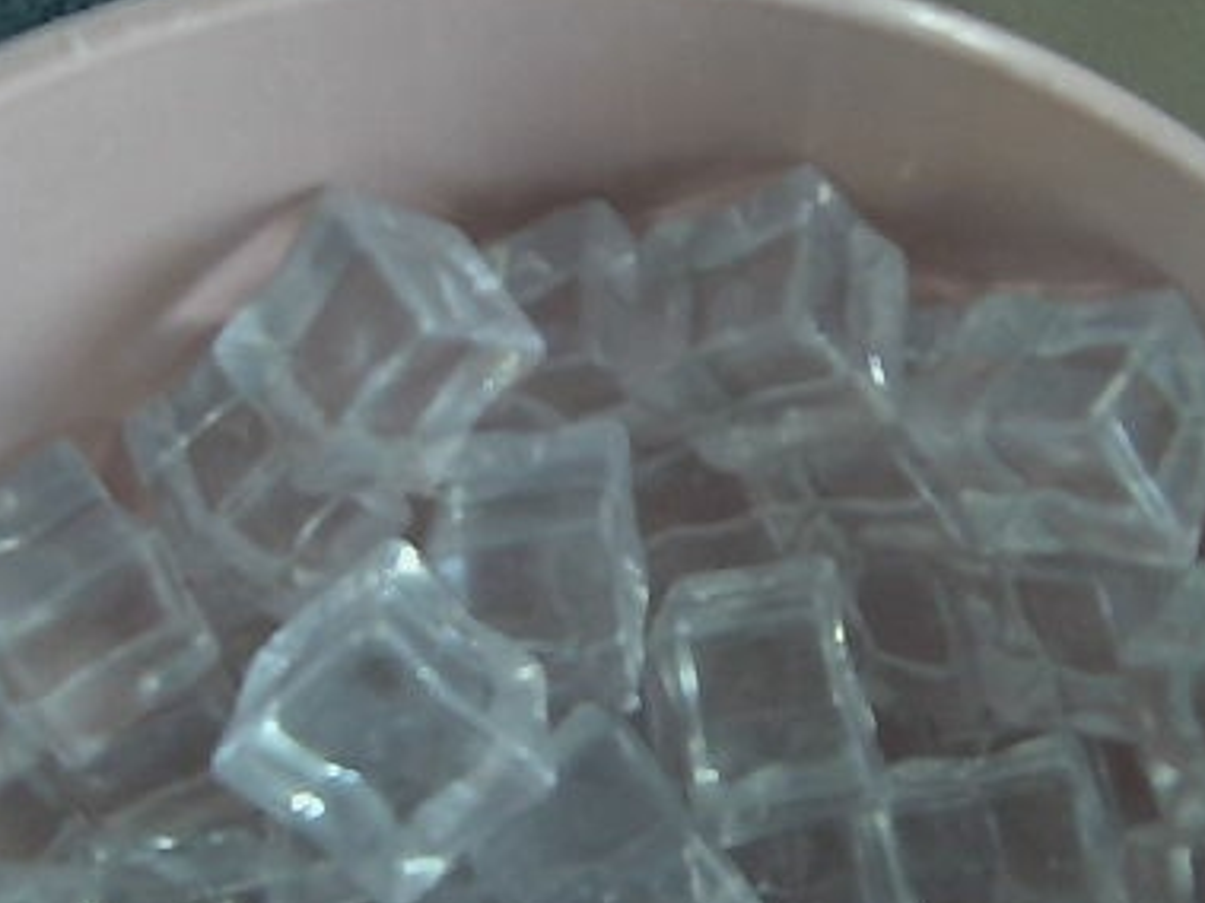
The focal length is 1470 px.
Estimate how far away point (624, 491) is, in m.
0.15
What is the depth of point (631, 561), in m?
0.15
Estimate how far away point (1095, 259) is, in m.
0.14
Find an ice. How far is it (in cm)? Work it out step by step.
Position in the image: (383, 732)
Endpoints: (280, 630), (493, 825)
Apparent span = √((493 - 280)² + (825 - 630)²) = 289 px
True span ≈ 3.0 cm
Distance = focal length × true span / apparent span = 1470 × 3.0 / 289 = 15.3 cm
